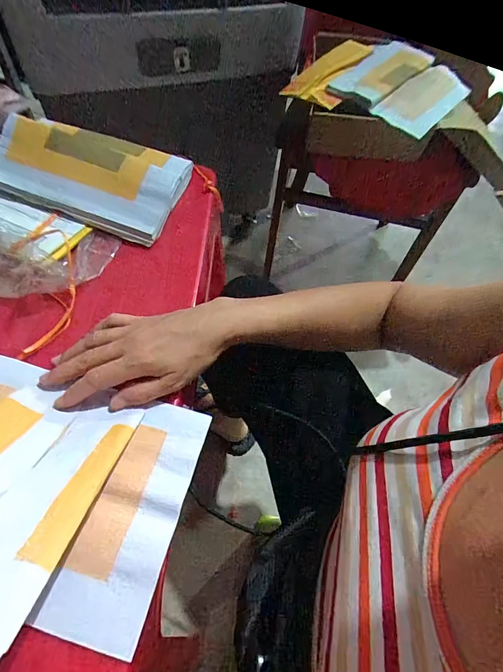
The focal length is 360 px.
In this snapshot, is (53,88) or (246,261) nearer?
(53,88)

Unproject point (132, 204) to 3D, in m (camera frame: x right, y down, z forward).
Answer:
(-0.147, -0.163, 0.444)

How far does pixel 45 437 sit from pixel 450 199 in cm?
83.9

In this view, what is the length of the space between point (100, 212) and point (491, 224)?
4.258 ft

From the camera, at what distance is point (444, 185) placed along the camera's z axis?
2.369 ft

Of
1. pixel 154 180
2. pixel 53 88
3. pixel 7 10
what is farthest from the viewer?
pixel 53 88

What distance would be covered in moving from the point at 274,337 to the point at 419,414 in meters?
0.155

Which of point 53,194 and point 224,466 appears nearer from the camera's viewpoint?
point 53,194

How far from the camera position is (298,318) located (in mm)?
368

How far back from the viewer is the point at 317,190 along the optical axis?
86.0 centimetres

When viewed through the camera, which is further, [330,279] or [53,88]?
[330,279]

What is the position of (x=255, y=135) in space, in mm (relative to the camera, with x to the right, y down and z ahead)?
(8, -394, 705)

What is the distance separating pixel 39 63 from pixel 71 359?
0.699 metres

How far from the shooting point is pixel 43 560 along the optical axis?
21.7 cm

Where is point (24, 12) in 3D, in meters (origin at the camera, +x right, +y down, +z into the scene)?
(-0.381, -0.542, 0.599)

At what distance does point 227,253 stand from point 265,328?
83.4 cm

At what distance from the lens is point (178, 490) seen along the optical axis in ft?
0.971

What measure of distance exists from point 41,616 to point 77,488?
8.7 centimetres

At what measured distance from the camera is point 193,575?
0.678m

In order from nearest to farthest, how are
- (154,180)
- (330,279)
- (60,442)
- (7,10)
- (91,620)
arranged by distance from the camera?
(91,620) < (60,442) < (154,180) < (7,10) < (330,279)

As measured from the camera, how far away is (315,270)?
1128mm

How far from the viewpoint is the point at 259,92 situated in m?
0.534

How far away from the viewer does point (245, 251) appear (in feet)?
3.793
